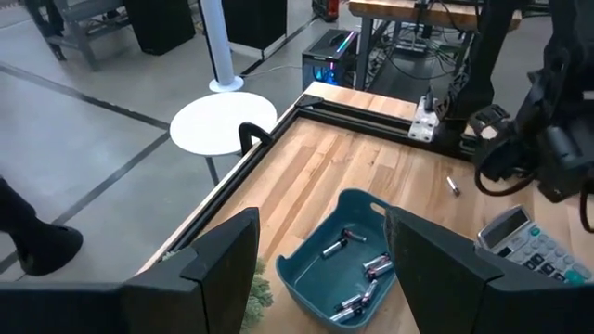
Distance of the spot at pixel <106, 72> from the lens, in m?
about 3.06 m
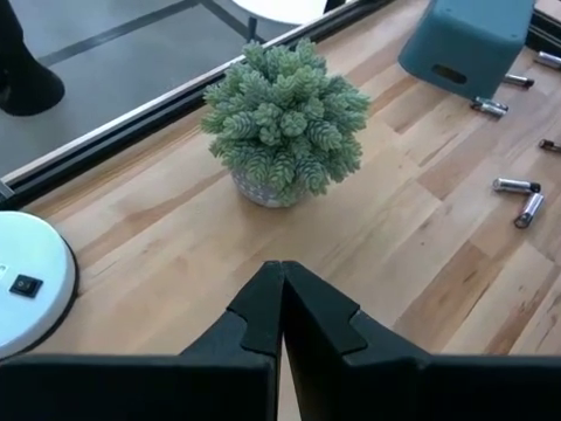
Distance of the spot at pixel <492, 144> from the lens, in m?
about 0.50 m
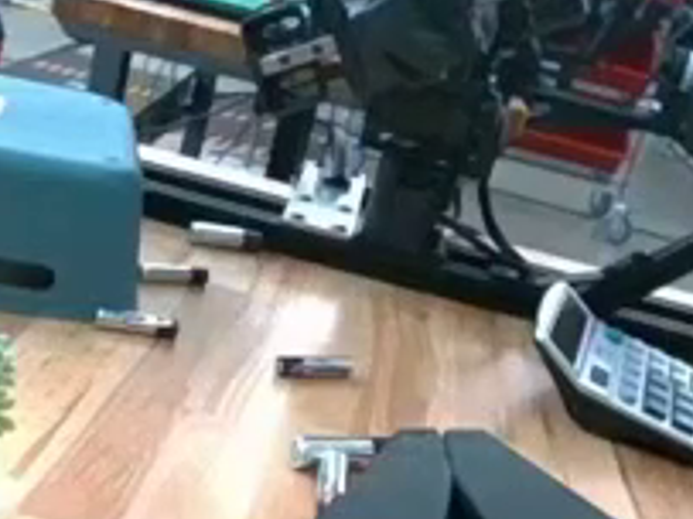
Distance of the spot at pixel <213, 264> from the lens, in m?
about 0.71 m
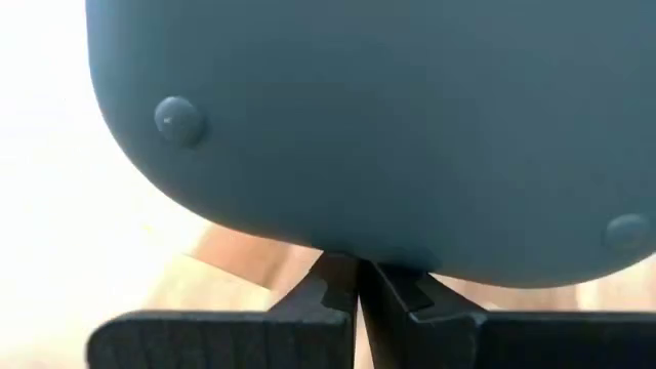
Distance of the spot at pixel <509, 299> from the lens, in m?
about 0.15 m
